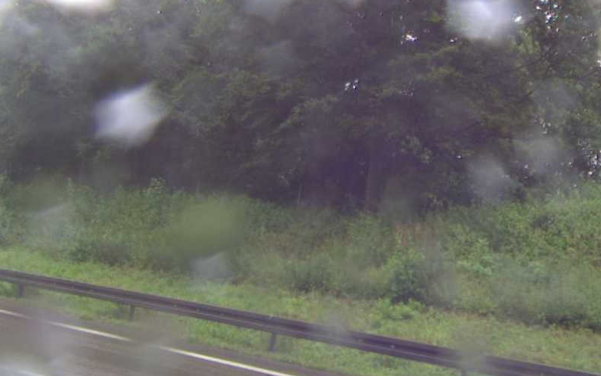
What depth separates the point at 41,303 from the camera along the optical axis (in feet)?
59.0

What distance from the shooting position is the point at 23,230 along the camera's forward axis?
2571cm

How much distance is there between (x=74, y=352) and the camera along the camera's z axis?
11222 millimetres

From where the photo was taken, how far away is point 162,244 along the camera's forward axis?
2286cm

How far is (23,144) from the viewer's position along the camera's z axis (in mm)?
32062

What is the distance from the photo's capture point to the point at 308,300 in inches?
660

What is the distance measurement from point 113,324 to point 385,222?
885 centimetres

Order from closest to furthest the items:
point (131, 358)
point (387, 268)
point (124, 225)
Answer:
1. point (131, 358)
2. point (387, 268)
3. point (124, 225)

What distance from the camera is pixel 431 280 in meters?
15.7

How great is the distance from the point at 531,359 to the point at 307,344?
4.35 m

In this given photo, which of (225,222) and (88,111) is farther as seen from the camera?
(88,111)

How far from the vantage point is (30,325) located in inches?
550

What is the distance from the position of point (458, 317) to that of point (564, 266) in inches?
119

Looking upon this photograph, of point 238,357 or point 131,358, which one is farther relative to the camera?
point 238,357

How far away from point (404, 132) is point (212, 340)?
334 inches

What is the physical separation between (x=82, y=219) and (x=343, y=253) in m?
11.5

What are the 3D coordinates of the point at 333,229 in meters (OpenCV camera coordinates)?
(1.01, 1.20, 22.42)

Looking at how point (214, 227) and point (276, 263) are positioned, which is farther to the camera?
point (214, 227)

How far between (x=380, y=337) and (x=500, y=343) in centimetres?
243

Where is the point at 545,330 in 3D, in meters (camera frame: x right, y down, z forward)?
(4.63, 2.57, 13.46)

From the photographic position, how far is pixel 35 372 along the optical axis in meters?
8.89

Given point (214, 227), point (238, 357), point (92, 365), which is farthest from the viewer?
point (214, 227)

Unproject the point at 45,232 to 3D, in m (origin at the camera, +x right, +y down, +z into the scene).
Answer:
(-7.70, 1.40, 24.22)
